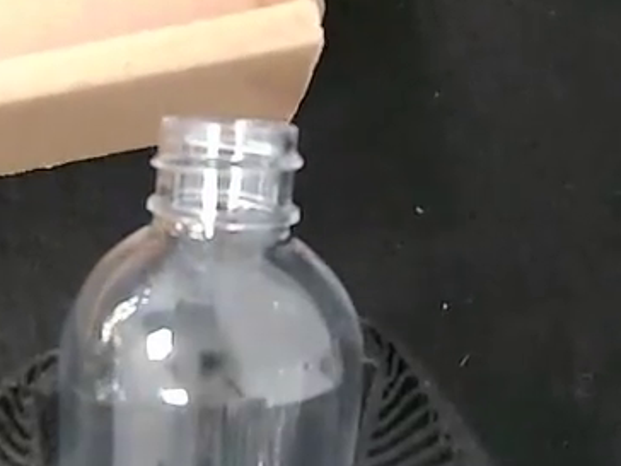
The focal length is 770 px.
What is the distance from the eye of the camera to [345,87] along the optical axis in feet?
0.566

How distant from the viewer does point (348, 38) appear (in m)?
0.173

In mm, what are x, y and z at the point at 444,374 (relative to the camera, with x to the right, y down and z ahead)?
(29, 31, 171)

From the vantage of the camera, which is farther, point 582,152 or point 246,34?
point 582,152

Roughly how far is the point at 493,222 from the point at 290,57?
2.76 inches

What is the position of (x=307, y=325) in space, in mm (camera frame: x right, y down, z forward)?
(0, 13, 112)

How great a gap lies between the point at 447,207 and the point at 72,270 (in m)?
0.083

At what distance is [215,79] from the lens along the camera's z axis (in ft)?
0.418

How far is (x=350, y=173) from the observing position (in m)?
0.171

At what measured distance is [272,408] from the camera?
0.106 meters

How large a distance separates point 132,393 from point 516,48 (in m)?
0.118

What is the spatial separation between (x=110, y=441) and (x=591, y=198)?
0.119m

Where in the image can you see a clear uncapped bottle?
(222,173)

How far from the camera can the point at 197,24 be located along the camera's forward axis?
0.391 ft

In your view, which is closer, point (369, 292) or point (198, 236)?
point (198, 236)

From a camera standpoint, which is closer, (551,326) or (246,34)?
(246,34)

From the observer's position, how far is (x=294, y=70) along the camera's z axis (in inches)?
5.14

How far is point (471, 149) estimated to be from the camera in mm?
174
